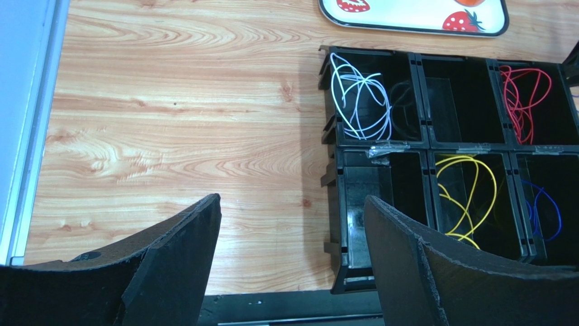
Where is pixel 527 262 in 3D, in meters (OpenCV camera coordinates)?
(0.296, 0.122, 0.367)

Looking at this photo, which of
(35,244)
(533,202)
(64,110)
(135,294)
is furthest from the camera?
(533,202)

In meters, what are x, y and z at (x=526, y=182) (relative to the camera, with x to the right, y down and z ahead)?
(0.354, 0.026, 0.442)

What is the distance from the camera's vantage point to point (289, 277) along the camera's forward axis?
1.269 feet

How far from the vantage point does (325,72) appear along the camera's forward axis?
0.40 meters

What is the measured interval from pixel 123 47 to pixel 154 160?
7.09 inches

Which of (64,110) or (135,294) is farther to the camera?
(64,110)

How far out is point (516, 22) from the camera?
0.55 meters

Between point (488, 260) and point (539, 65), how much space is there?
1.771ft

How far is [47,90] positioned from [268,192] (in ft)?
1.09

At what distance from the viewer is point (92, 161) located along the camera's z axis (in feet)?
1.26

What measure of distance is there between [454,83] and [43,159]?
0.61m

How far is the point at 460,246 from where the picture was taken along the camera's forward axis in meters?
0.09

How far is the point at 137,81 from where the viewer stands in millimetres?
418

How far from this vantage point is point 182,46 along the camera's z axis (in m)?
0.44

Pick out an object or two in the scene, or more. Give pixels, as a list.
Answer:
- yellow cable [468, 196]
- white-grey cable [360, 102]
- red cable [520, 96]
- blue cable [543, 207]

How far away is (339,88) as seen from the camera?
0.39 m
